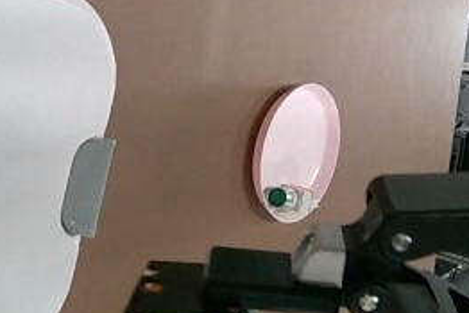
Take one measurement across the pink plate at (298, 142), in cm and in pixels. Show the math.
Actual size ≈ 17.7 cm
Edge pixels: (279, 218), (312, 85)
Apparent size = √((312 - 279)² + (218 - 85)²) = 137 px
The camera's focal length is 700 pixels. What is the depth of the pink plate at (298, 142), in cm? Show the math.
Distance from the camera = focal length × actual size / apparent size = 700 × 17.7 / 137 = 90.4 cm
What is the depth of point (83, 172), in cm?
43.8
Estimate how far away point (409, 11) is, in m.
1.124
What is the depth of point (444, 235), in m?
0.212
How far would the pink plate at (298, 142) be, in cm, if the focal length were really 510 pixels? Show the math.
Distance from the camera = focal length × actual size / apparent size = 510 × 17.7 / 137 = 65.9 cm
